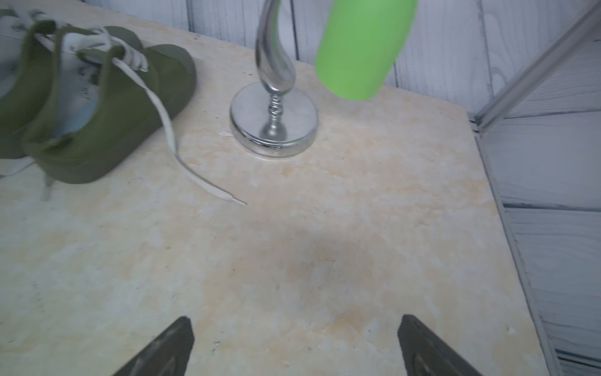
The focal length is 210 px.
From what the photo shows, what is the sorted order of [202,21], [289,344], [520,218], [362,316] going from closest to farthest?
[289,344] < [362,316] < [520,218] < [202,21]

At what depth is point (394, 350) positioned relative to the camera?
230 mm

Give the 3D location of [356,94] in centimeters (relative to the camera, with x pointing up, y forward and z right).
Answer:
(10.3, 22.9, 6.4)

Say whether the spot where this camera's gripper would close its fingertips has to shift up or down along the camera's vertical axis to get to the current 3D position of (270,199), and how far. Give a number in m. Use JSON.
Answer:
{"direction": "up", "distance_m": 0.048}

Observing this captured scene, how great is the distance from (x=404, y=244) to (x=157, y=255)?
0.308 meters

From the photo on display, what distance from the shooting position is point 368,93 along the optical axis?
0.232 m

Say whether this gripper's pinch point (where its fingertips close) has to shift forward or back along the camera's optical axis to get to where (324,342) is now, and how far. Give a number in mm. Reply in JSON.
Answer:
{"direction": "forward", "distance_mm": 128}

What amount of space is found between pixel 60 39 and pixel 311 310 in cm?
40.4

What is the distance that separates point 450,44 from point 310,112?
309 millimetres

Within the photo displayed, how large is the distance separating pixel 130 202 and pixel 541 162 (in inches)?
25.30

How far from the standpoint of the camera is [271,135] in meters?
0.311

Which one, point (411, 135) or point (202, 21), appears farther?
point (202, 21)

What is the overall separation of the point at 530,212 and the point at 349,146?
1.079 feet

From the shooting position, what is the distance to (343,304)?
0.243 metres

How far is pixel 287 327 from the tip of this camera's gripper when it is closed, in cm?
15.2

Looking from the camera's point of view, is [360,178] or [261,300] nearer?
[261,300]

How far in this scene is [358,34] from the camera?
0.185 meters

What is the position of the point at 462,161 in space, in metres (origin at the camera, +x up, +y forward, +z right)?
(0.059, 0.378, 0.297)

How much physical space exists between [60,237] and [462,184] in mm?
556

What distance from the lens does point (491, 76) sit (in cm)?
42.0

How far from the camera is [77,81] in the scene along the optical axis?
0.863 feet

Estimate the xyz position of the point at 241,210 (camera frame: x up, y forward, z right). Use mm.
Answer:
(-17, 275, -73)

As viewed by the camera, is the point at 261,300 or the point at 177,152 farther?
the point at 177,152

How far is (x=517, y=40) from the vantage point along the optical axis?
0.376 m

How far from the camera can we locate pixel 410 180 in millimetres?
340

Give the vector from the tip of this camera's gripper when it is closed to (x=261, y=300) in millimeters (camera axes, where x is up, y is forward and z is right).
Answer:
(-56, 137, -40)

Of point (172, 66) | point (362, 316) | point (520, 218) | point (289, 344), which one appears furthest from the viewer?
point (520, 218)
